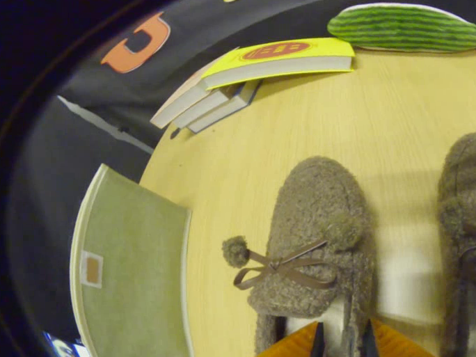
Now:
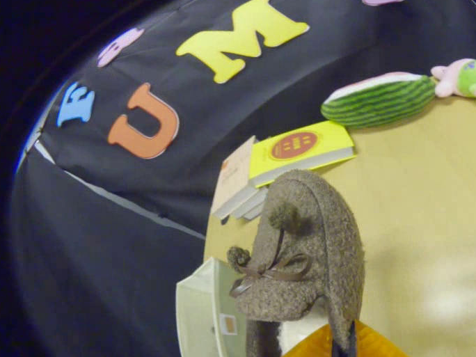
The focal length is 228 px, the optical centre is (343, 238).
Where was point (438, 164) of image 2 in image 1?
[470, 103]
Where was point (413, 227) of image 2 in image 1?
[405, 176]
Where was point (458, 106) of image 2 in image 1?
out of view
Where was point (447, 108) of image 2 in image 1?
out of view
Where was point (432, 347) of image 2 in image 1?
out of view
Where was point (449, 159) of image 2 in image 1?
out of view
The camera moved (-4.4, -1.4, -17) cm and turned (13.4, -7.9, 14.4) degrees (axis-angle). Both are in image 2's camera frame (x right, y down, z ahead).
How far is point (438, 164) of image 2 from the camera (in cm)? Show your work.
Match in image 1: (470, 103)
Lens distortion: too large to triangulate
Depth by eye: about 39.0 cm
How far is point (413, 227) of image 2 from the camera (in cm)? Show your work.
Match in image 1: (405, 176)
Lens distortion: too large to triangulate
Depth by eye: about 37.1 cm
